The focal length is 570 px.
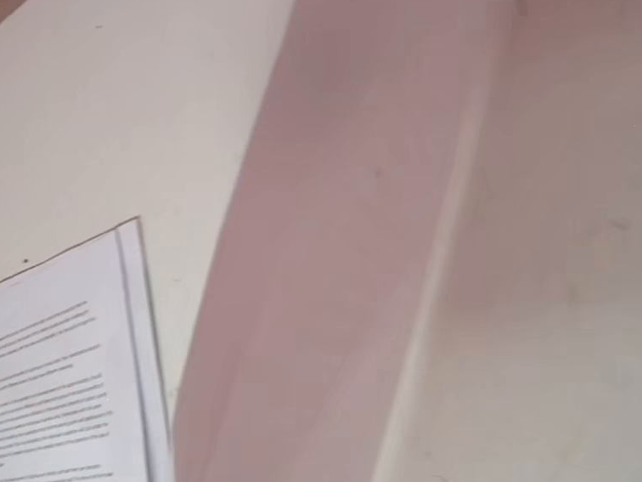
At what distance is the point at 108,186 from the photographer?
37.8cm

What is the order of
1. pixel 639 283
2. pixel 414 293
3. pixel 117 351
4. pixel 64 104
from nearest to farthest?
pixel 639 283
pixel 414 293
pixel 117 351
pixel 64 104

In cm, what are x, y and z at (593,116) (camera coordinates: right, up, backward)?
(9.7, 4.1, -26.5)

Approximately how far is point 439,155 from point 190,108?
151 mm

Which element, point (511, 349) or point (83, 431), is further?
point (83, 431)

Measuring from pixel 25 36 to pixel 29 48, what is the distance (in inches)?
0.47

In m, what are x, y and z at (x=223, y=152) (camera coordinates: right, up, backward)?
(-0.059, 0.047, -0.339)

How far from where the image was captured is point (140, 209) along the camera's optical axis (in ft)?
1.193

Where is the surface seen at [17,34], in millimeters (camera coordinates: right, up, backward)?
(-242, 156, -440)

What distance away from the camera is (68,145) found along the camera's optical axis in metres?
0.401

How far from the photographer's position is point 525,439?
25.8cm

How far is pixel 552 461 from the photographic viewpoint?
0.830ft

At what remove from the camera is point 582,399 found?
0.253m

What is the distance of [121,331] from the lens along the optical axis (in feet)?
1.179

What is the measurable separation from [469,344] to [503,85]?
0.334ft

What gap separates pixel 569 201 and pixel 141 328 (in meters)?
0.234

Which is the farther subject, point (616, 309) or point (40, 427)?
point (40, 427)

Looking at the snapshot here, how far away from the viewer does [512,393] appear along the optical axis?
0.263 m

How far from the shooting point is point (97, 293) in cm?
37.3

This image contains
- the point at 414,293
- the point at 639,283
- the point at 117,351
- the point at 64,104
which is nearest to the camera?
the point at 639,283

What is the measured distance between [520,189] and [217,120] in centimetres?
16.3

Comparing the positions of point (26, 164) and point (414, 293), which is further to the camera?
point (26, 164)

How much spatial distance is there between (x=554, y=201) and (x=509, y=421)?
8.5 cm
